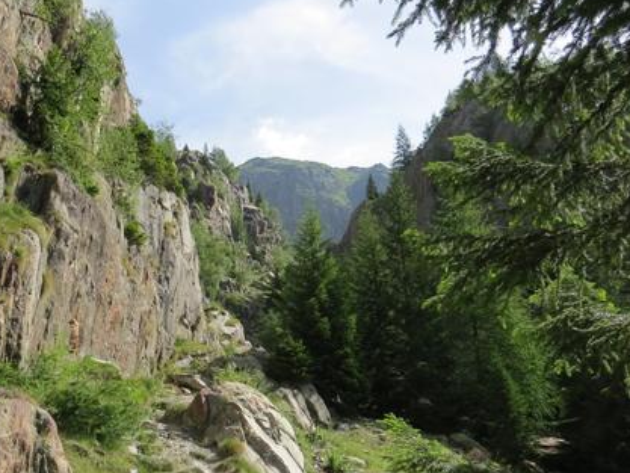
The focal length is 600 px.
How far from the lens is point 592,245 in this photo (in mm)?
4850

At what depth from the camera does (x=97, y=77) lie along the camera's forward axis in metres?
20.0

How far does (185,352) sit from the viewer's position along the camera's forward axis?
2517cm

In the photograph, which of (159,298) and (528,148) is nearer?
(528,148)

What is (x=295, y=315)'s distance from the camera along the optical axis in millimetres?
28344

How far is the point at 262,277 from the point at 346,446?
54127mm

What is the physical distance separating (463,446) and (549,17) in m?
21.5

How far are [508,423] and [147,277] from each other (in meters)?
14.9

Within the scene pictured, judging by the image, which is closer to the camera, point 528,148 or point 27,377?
point 528,148

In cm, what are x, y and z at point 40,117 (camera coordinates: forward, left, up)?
(1670, 779, 336)

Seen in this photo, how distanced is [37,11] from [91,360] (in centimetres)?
1183

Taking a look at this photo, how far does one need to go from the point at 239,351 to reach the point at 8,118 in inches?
733

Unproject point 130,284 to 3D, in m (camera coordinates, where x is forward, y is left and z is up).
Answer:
(19.93, 6.29, -1.66)

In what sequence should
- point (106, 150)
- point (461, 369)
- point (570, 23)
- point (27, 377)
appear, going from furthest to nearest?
point (461, 369) > point (106, 150) > point (27, 377) > point (570, 23)

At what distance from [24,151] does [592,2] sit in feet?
50.7

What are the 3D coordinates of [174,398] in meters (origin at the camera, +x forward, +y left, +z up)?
(17.90, 4.34, -5.00)

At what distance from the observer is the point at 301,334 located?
27425 mm

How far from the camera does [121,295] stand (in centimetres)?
1877

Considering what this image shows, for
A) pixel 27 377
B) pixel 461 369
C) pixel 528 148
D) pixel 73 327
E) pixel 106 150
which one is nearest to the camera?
pixel 528 148

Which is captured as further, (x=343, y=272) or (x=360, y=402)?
(x=343, y=272)

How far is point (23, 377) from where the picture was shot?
1131cm

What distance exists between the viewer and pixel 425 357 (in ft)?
95.8

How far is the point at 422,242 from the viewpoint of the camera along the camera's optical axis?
5.44 meters
